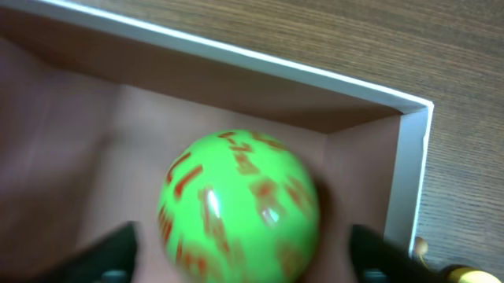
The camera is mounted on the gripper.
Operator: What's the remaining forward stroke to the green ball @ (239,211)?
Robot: 0.005 m
